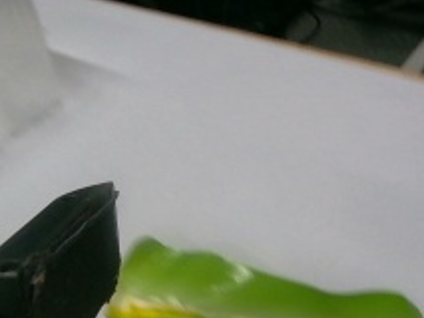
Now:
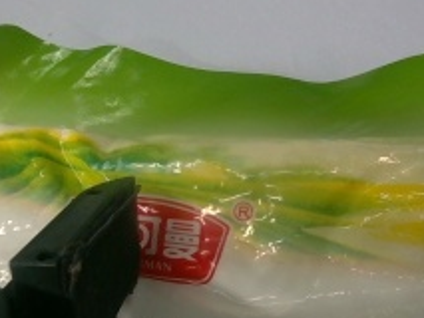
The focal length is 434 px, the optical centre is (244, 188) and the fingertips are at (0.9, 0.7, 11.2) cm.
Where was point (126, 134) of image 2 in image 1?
[220, 311]
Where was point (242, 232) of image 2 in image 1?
out of view
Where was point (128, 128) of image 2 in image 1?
[221, 307]
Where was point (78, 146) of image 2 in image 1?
[187, 316]
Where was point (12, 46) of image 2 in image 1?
[147, 249]
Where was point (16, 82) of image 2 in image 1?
[149, 272]
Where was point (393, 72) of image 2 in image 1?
[369, 299]
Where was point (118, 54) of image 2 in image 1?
[212, 257]
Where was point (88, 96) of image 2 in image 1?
[194, 283]
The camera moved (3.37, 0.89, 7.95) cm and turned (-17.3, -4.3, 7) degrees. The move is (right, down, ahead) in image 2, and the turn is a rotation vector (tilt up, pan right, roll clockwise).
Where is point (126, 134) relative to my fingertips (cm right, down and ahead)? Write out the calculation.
In image 1: (220, 311)
Lens distortion: small
Corrected for the turn = (220, 311) rotated by (17.3, 4.3, -7) degrees = (260, 177)
Disparity in x = 260 - 126 = 134 px
Pixels from centre = 260 - 244 = 16 px
Depth = (focal length * move right - pixels from centre * move ahead) / disparity = (434 * 3.37 - 16 * 7.95) / 134 = (1462.58 - 127.2) / 134 = 1335.38 / 134 = 10.0 cm
Right of the camera = (x - centre x) * depth / focal length = (126 - 244) * 10.0 / 434 = -2.7 cm
Down from the camera = (y - centre y) * depth / focal length = (134 - 188) * 10.0 / 434 = -1.2 cm
From the fingertips = (right, down, depth) - fingertips = (-2.7, -1.2, 10.0) - (0.9, 0.7, 11.2) = (-3.6, -1.9, -1.2) cm
Between the fingers? no
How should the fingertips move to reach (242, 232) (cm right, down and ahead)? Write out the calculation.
In image 1: out of view, so can't triangulate
Estimated depth ~ 8.6 cm
Right of the camera = (x - centre x) * depth / focal length = (242 - 244) * 8.6 / 434 = 0.0 cm
Down from the camera = (y - centre y) * depth / focal length = (232 - 188) * 8.6 / 434 = 0.9 cm
From the fingertips = (right, down, depth) - fingertips = (0.0, 0.9, 8.6) - (0.9, 0.7, 11.2) = (-0.9, 0.2, -2.6) cm
Between the fingers? maybe
